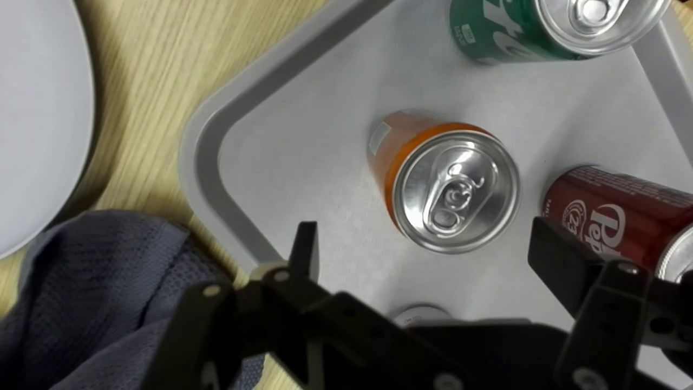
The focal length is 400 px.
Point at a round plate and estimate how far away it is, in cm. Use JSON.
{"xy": [46, 79], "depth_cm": 23.9}
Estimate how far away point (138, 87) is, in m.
0.247
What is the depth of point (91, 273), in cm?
26.4
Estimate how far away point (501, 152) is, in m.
0.159
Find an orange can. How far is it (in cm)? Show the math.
Pixel: (444, 168)
Edge pixels: (427, 247), (455, 122)
Span in the image = sqrt((455 - 427)**2 + (247 - 122)**2) = 128 px
Actual span ~ 5.5 cm
Depth = focal length * actual span / span in the image = 400 * 5.5 / 128 = 17.2 cm
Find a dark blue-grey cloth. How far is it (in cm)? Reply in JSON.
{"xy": [111, 266], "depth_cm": 25.9}
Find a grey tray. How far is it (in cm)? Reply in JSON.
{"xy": [371, 61], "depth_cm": 24.6}
